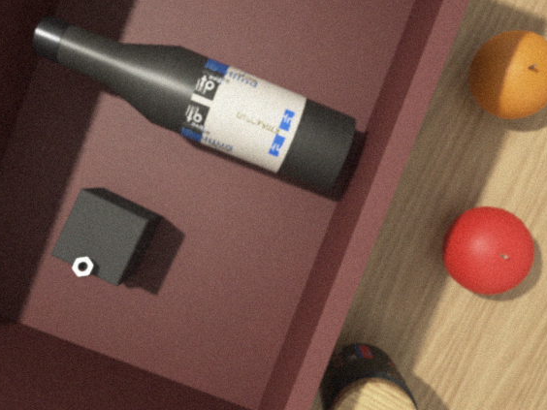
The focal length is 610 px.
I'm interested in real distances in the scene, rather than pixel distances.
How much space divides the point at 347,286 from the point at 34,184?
0.992 feet

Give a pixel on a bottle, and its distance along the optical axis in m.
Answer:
(209, 102), 0.422 m

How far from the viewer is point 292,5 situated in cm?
50.3

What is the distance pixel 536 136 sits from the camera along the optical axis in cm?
50.6

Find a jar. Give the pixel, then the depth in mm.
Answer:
(367,397), 418 mm

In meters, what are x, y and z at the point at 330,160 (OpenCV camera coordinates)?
(0.040, -0.032, 0.432)

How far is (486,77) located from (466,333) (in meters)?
0.214

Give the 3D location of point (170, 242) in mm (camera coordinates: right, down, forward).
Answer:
(-87, 32, 514)

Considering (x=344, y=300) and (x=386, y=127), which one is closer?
(x=344, y=300)

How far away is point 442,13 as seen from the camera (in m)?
0.336

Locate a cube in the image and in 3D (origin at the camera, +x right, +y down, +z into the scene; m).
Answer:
(107, 235), at (-0.124, 0.022, 0.459)

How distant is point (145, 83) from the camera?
1.384 feet

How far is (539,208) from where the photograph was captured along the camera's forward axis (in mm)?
509

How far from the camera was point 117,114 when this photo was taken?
1.675 feet

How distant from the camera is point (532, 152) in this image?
507mm

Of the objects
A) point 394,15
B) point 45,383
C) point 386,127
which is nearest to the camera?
point 386,127

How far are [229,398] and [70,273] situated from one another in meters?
0.171

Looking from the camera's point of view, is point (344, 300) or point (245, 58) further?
point (245, 58)

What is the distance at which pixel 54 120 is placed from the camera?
0.512 m

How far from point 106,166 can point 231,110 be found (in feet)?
0.479
